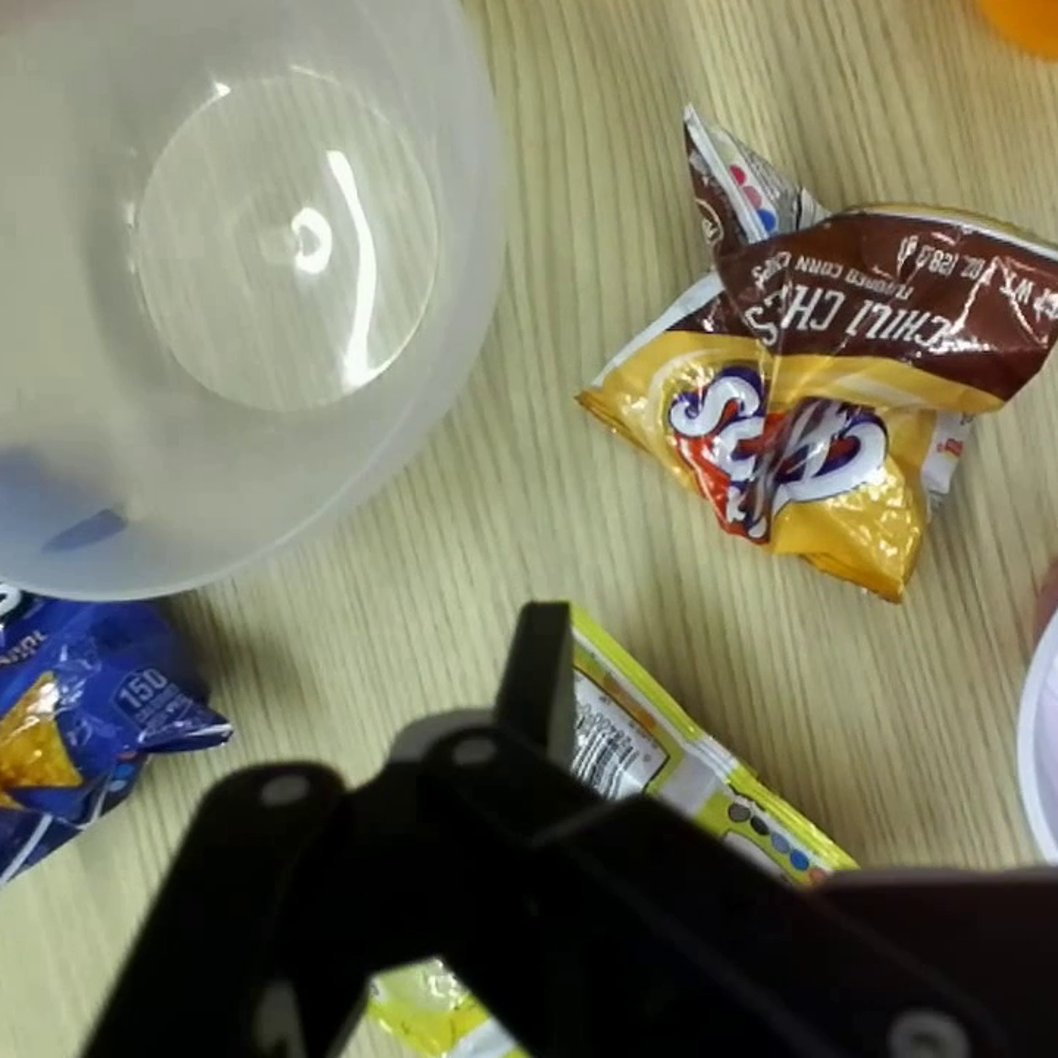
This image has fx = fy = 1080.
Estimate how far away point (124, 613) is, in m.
0.332
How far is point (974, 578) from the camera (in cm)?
30.6
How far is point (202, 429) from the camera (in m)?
0.343
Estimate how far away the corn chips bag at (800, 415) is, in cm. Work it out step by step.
Real span ~ 9.0 cm
Endpoints: (750, 541), (884, 207)
Span in pixels = sqrt((884 - 750)**2 + (541 - 207)**2) = 360 px
Depth = focal length * real span / span in pixels = 1080 * 9.0 / 360 = 27.0 cm
